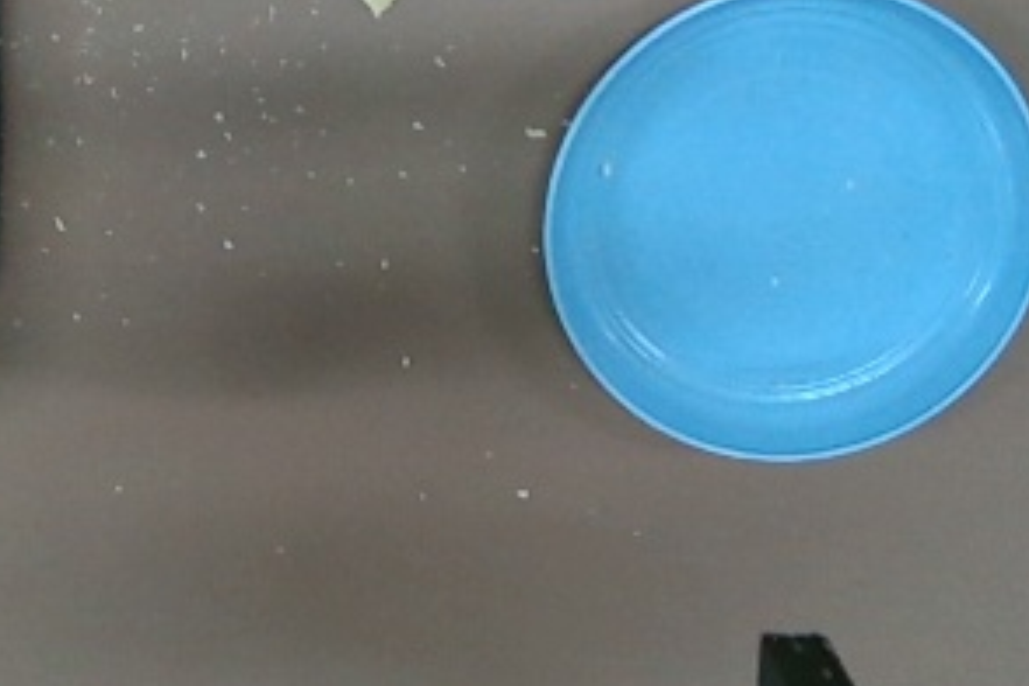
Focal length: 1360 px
### From this view, does the blue plate near column 799, row 204 appear wider than 400 mm? Return JSON.
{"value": false}

### Considering only horizontal position, should the blue plate near column 799, row 204 be moved right or left to be centred in the frame? Return JSON.
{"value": "left"}

